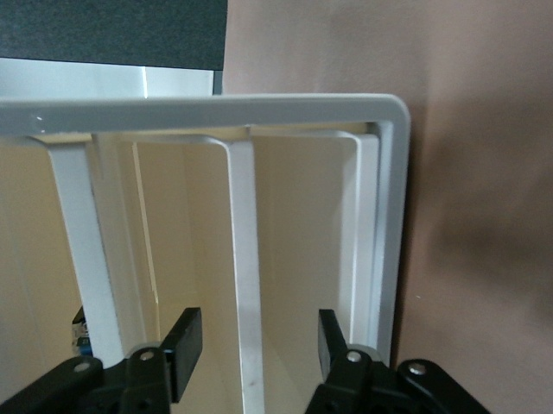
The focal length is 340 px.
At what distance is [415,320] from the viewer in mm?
189

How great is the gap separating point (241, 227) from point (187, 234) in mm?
319

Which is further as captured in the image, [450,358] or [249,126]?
[450,358]

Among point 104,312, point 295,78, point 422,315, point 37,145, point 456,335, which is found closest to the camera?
point 37,145

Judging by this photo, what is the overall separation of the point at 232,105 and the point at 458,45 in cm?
10.5

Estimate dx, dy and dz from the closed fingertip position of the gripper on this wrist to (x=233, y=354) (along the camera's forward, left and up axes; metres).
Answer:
(0.046, 0.018, -0.029)

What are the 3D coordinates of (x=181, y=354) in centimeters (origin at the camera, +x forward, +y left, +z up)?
(13.3, 3.9, -5.7)

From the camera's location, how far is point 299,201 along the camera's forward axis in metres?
0.24

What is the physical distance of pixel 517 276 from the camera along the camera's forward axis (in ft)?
0.43

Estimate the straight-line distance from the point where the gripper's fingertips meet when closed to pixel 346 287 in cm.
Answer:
6.3

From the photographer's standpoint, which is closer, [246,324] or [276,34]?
[246,324]

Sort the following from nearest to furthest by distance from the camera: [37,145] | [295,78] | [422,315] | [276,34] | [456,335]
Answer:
1. [37,145]
2. [456,335]
3. [422,315]
4. [295,78]
5. [276,34]

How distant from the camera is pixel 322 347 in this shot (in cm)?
14.2

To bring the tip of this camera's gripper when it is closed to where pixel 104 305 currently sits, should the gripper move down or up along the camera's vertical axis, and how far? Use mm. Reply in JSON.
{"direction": "up", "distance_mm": 22}

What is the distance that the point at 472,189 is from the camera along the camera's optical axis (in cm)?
14.8

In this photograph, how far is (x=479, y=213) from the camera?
0.15m

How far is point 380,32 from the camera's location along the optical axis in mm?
196

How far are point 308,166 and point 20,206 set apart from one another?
0.642ft

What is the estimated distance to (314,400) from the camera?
8.9cm

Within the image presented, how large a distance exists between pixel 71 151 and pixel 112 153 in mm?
23

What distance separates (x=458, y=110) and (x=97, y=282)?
6.87 inches

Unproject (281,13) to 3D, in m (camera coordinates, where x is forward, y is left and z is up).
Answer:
(0.328, -0.002, 0.195)

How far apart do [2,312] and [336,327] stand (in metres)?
0.21

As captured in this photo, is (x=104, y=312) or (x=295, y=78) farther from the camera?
(x=295, y=78)

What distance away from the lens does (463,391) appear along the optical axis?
98 mm

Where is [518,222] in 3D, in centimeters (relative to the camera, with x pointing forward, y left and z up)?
(13.0, -9.4, -0.4)

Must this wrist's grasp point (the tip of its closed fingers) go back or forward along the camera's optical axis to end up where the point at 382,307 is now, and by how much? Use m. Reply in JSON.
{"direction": "forward", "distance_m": 0.029}
